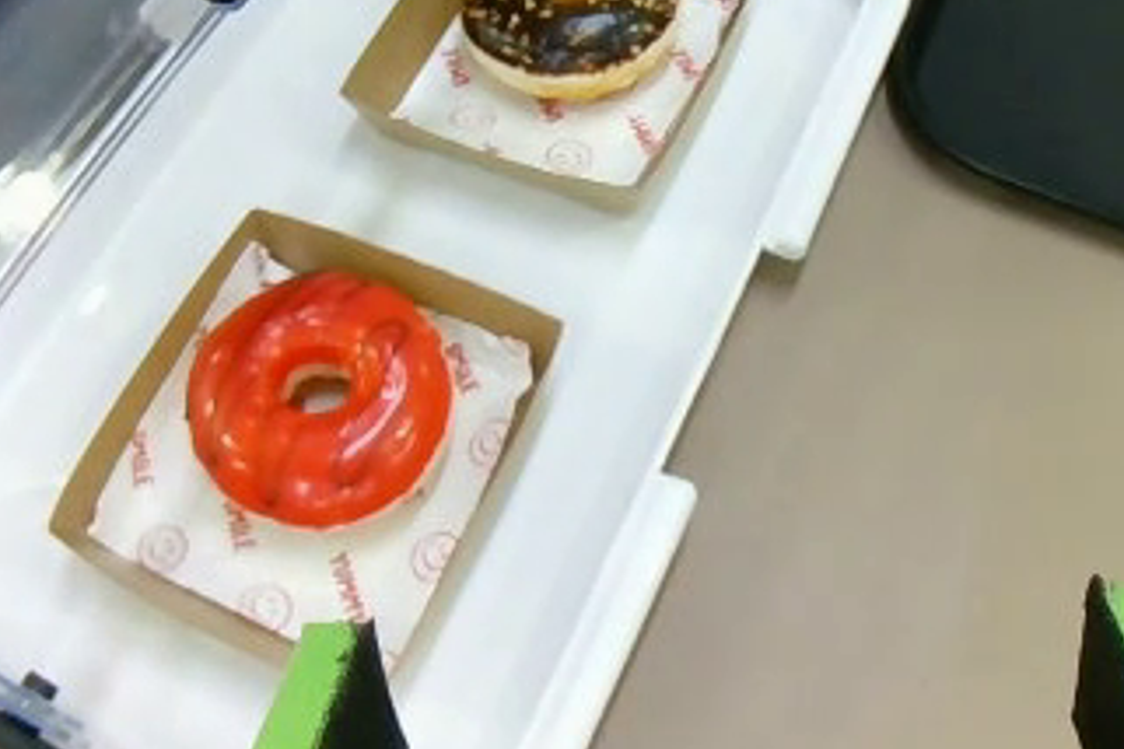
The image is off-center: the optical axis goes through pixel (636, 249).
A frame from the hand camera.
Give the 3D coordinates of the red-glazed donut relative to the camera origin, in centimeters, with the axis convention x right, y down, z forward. -11.0, 7.1, 39.9
